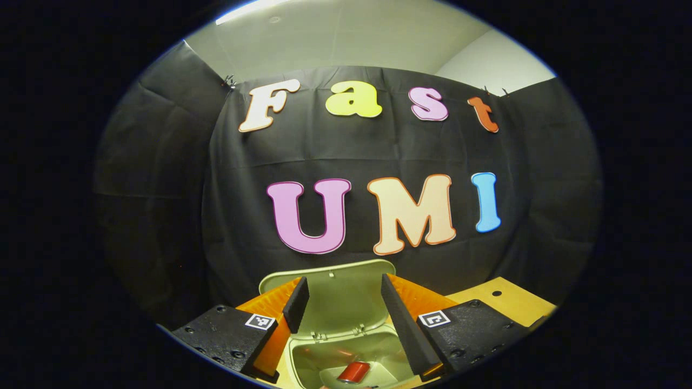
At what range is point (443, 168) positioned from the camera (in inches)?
21.47

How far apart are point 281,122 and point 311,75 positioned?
301mm

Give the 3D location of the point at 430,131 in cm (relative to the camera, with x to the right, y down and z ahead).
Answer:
(32.6, -29.0, 54.6)

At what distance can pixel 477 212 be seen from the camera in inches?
21.47

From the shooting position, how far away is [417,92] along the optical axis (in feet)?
1.794

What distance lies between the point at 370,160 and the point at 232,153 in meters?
0.519

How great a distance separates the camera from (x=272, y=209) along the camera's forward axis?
54.6 centimetres

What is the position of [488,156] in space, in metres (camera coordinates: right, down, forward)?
(0.636, -0.214, 0.538)

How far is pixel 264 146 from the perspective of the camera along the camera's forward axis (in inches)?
21.40

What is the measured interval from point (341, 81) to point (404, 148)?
16.11 inches

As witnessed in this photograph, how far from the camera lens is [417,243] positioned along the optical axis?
547 mm

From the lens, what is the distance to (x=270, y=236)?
550mm

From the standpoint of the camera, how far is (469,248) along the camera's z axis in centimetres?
55.0

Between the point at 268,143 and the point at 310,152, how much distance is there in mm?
162

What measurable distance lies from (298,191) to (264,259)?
0.316 metres

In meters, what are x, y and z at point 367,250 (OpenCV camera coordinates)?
(0.078, 0.192, 0.547)

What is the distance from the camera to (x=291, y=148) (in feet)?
1.778

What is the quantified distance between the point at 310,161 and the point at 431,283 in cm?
70.4
